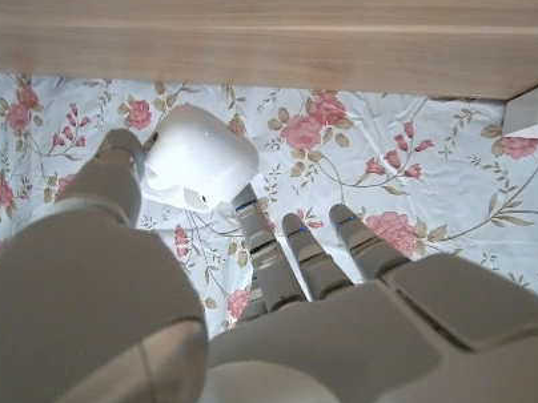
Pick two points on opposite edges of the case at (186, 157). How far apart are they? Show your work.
Actual size ~ 4.5 cm
Edges: (154, 134), (237, 193)
Apparent size = sqrt((237 - 154)**2 + (193 - 134)**2) = 102 px
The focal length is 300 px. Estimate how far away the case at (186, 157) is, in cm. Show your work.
Depth = focal length * actual size / apparent size = 300 * 4.5 / 102 = 13.2 cm
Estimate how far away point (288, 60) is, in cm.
36.6
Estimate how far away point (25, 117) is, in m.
0.605
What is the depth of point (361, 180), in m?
0.449
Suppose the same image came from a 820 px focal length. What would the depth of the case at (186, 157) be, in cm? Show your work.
Depth = focal length * actual size / apparent size = 820 * 4.5 / 102 = 36.2 cm
